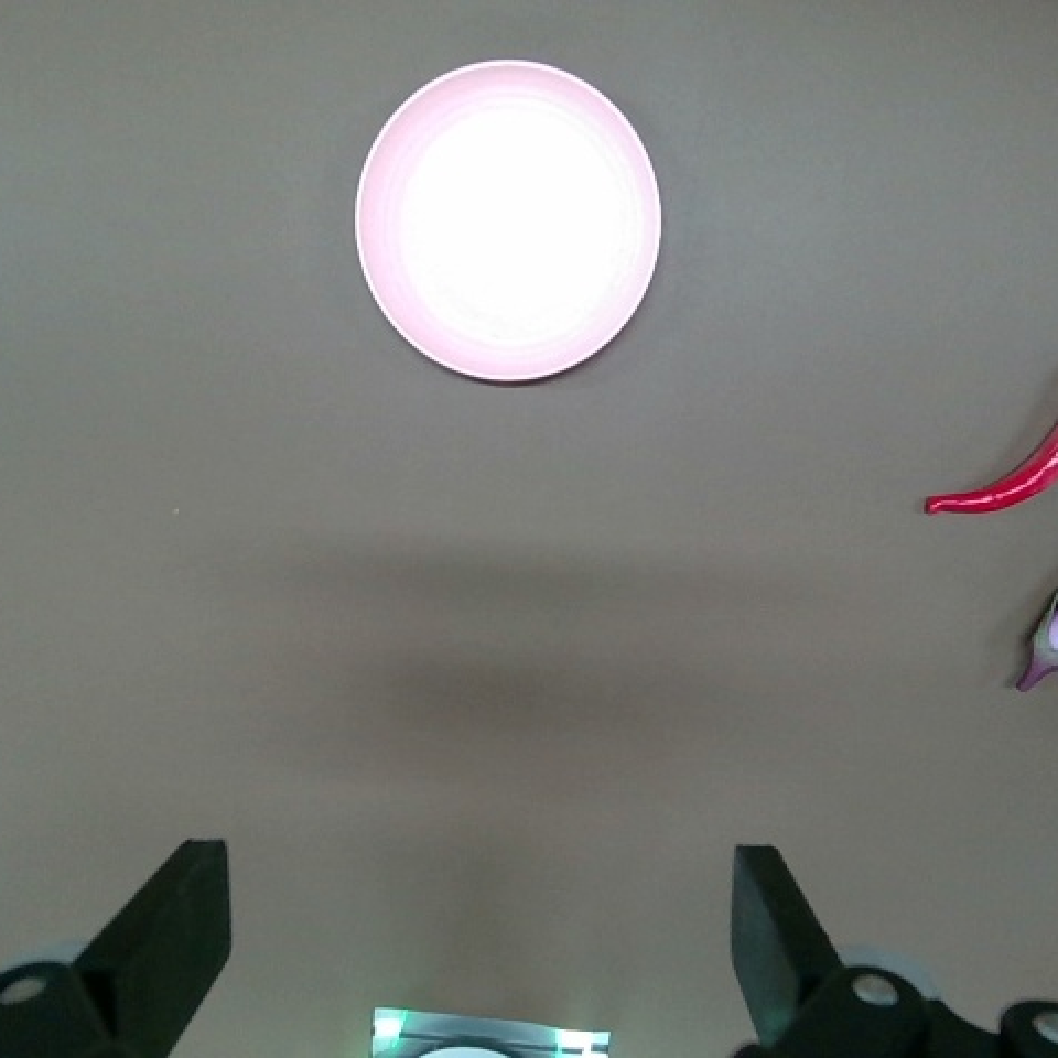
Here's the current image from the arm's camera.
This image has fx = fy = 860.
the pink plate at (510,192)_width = 0.196 m
